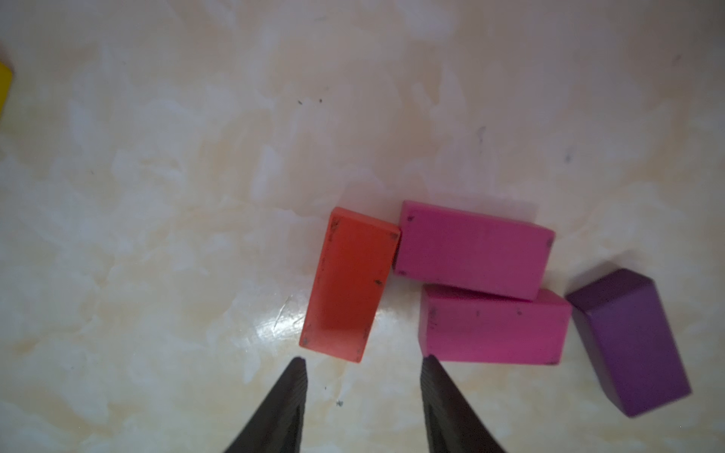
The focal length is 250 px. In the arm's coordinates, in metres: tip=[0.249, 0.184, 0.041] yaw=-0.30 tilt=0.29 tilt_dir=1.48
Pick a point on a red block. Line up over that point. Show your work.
Red block: at (349, 286)
Where the gripper would land: (362, 345)
Offset right in the picture ≈ -0.005 m
Offset up in the picture ≈ 0.026 m
Picture right, in the arm's axes = (cos(yaw), sin(yaw)) = (cos(-0.30), sin(-0.30)) = (0.955, -0.296)
Picture up, in the arm's axes = (-sin(yaw), cos(yaw)) = (0.296, 0.955)
Move = offset right * picture right + offset up * picture up = -0.005 * (0.955, -0.296) + 0.026 * (0.296, 0.955) = (0.003, 0.026) m
New position = tip + move = (0.249, 0.184) + (0.003, 0.026) = (0.252, 0.210) m
Distance to move = sqrt(0.003^2 + 0.026^2) = 0.026 m
Lined up to begin with (within 0.02 m)? 0.026 >= 0.02, so no
